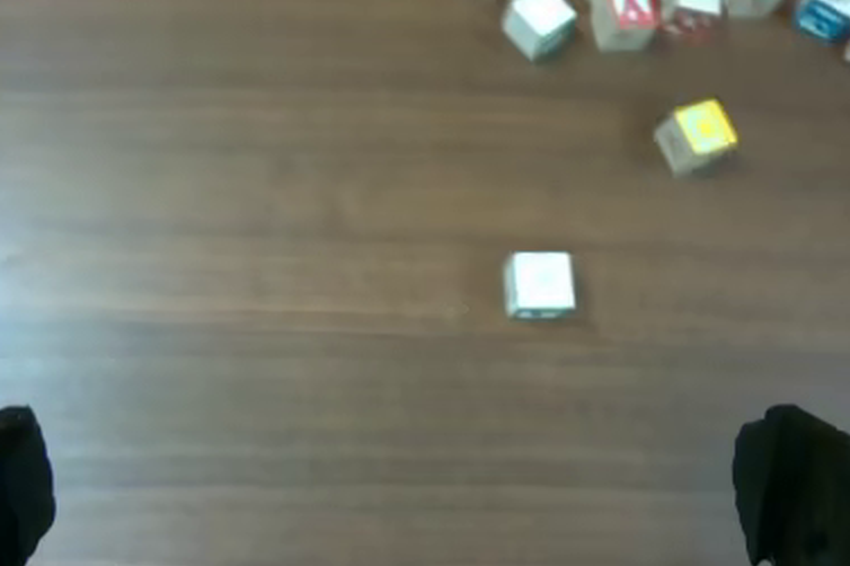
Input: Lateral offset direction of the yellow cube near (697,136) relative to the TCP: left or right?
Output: For the yellow cube near (697,136), it's right.
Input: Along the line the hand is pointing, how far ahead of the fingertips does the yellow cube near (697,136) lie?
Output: Looks like 33.8 cm.
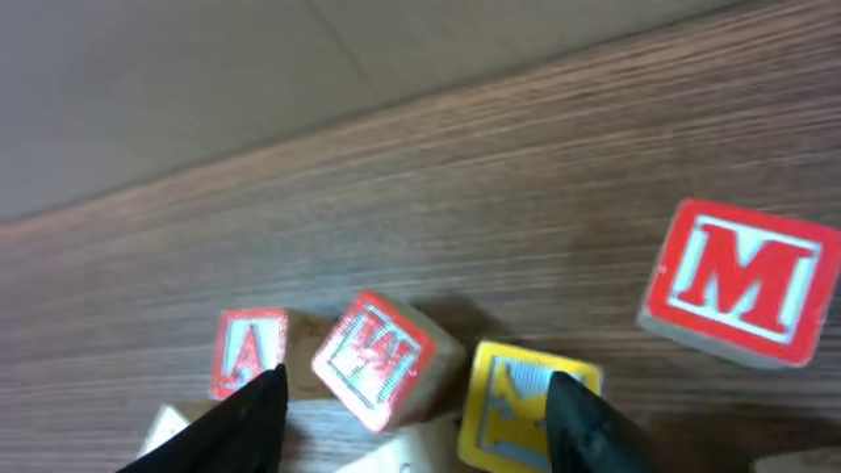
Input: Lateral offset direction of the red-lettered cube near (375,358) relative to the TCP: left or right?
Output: For the red-lettered cube near (375,358), it's left.
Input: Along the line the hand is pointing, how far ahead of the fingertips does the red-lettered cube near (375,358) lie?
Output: Looks like 2.9 cm.
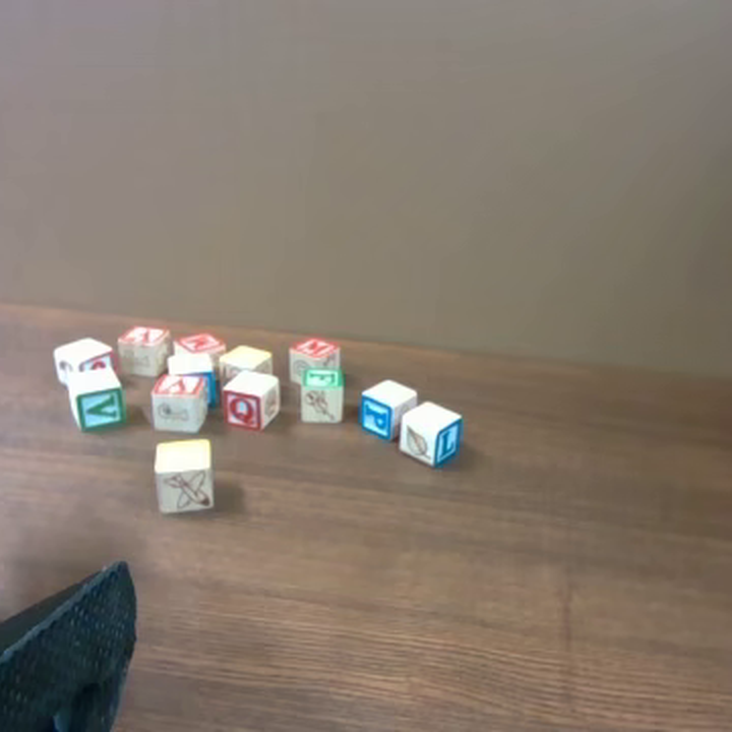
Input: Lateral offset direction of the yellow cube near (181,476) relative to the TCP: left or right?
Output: For the yellow cube near (181,476), it's left.
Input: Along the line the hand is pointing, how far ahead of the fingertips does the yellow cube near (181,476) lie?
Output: Looks like 24.3 cm.
